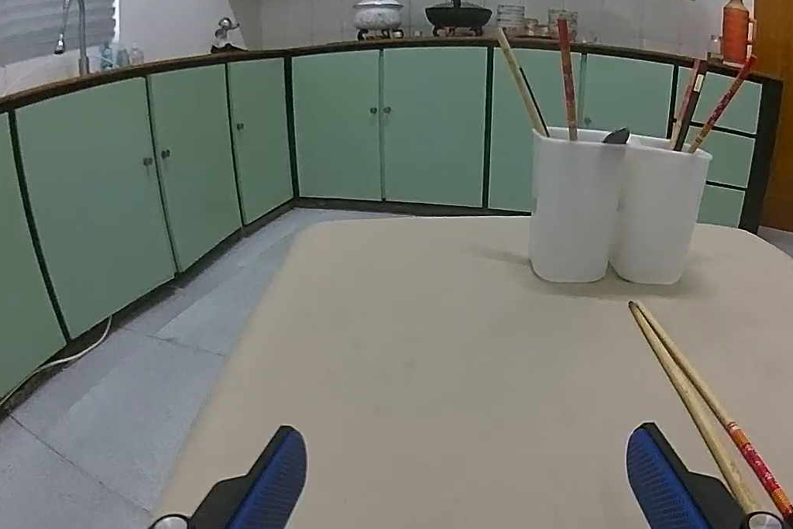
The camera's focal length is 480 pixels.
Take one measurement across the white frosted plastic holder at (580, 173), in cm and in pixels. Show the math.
Real size ~ 6.8 cm
Edges: (535, 204), (617, 206)
Size in pixels = sqrt((617 - 535)**2 + (206 - 204)**2) = 82 px
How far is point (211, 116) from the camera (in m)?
1.471
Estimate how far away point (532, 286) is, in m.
0.395
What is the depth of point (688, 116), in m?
0.393
